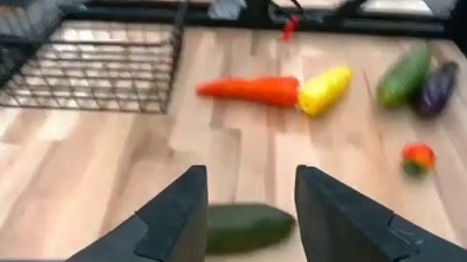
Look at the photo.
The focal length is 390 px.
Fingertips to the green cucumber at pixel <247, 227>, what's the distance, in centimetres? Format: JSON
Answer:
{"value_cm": 26.0}
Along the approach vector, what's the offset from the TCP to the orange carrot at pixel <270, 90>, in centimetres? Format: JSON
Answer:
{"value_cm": 40.7}
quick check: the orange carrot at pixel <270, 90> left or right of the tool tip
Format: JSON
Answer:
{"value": "right"}
